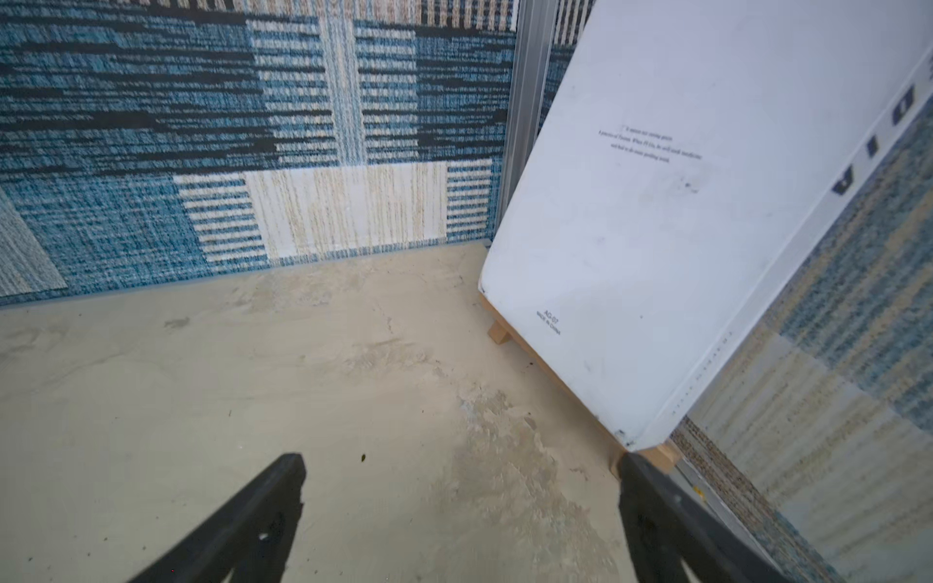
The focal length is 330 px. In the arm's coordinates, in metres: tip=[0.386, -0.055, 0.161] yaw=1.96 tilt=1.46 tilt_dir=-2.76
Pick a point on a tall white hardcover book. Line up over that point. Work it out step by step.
Tall white hardcover book: at (655, 228)
Going straight down, the gripper lands: below the picture
Gap right in the picture ≈ 0.108 m
Gap up in the picture ≈ 0.122 m
Picture right, in the arm's axes = (cos(yaw), sin(yaw)) = (cos(1.96), sin(1.96)) = (-0.379, 0.925)
Picture up, in the arm's axes = (-sin(yaw), cos(yaw)) = (-0.925, -0.379)
Move = gap right × picture right + gap up × picture up = 0.108 × (-0.379, 0.925) + 0.122 × (-0.925, -0.379) = (-0.154, 0.054) m
Target = tip + move = (0.386, -0.055) + (-0.154, 0.054) = (0.232, -0.001) m
Length of the move = √((-0.154)² + 0.054²) = 0.163 m
Lined up already (within 0.02 m)? 0.163 ≥ 0.02, so no
